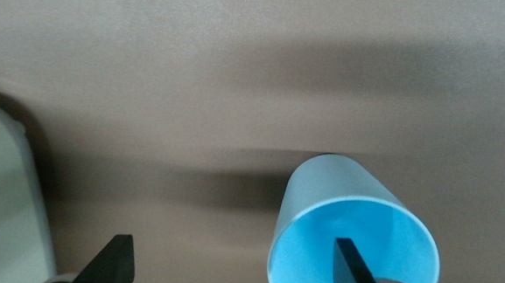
The vertical component of the blue cup located at <333, 200>'s offset from the gripper axis, in the wrist image, is 3.2 cm up.
To bring the tool in line with the blue cup located at <333, 200>, nudge it right.
Looking through the camera, the blue cup located at <333, 200> is about 14.7 cm away.
